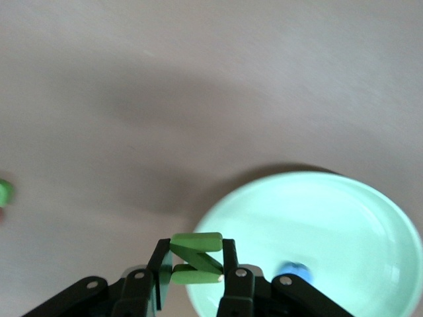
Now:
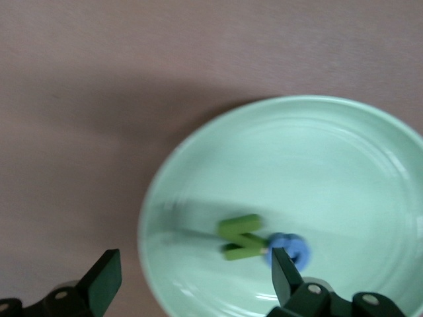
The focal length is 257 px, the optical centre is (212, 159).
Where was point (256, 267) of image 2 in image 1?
hidden
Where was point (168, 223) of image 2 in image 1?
hidden
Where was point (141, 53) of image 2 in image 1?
[202, 125]
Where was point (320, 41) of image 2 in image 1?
[335, 129]
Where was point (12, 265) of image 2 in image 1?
[79, 266]
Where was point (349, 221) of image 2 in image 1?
[344, 258]
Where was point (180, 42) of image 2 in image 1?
[232, 120]
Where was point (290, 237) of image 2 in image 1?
[298, 266]
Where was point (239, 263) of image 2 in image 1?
hidden
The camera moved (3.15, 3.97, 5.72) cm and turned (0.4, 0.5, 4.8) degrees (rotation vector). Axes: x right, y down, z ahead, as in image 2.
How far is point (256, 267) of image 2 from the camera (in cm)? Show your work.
In image 1: hidden, so can't triangulate
Estimated depth ≈ 19.5 cm
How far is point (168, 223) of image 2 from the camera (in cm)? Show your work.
In image 1: hidden, so can't triangulate
Estimated depth ≈ 17.9 cm
